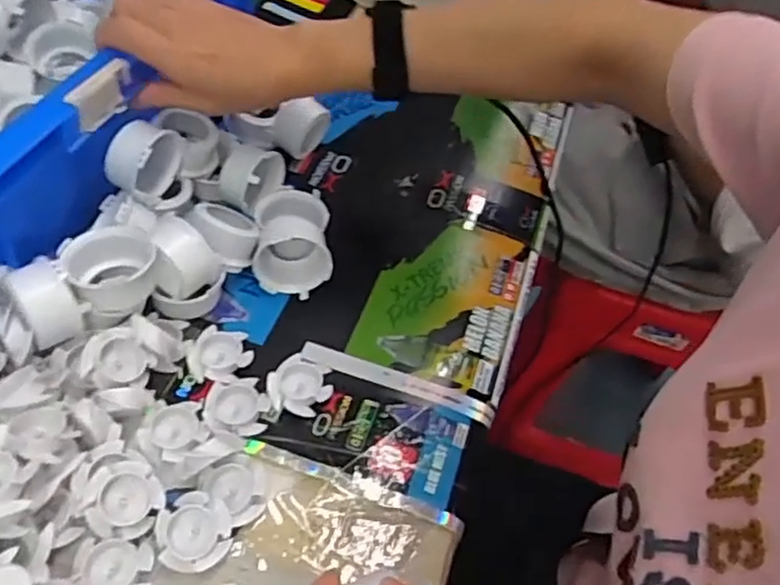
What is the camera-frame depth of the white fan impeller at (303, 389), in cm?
43.1
